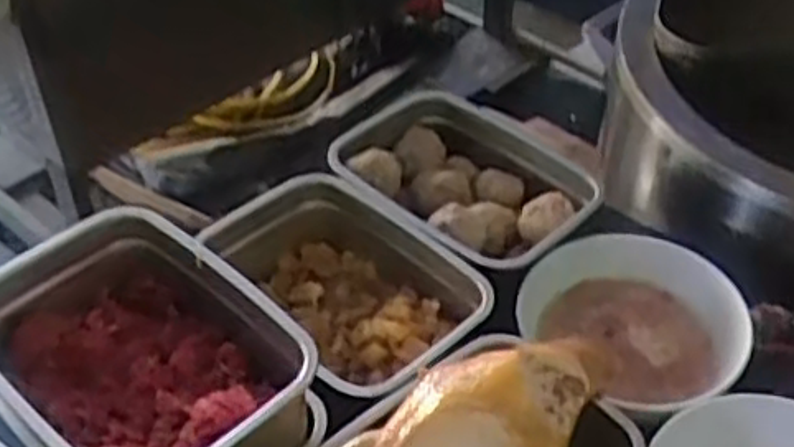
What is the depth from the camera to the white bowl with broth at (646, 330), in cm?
73.8
